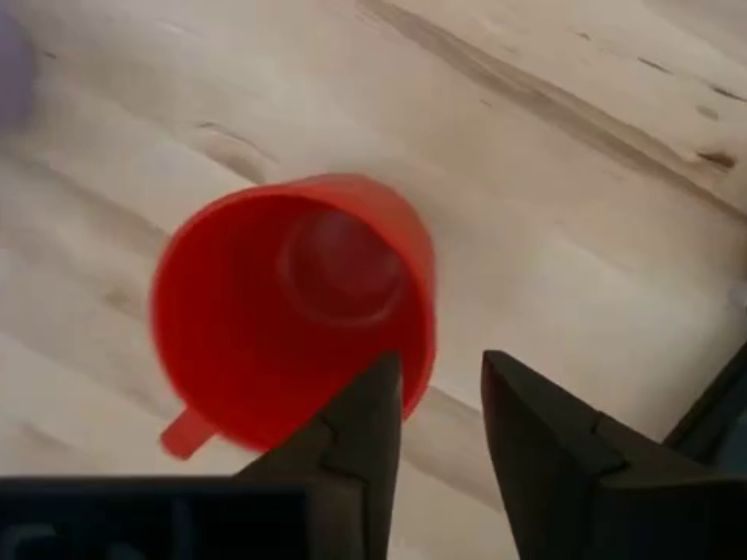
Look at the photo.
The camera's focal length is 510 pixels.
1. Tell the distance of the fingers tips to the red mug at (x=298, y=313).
13.9cm
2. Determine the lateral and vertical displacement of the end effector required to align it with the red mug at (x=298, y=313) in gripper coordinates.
5.9cm left, then 4.0cm down
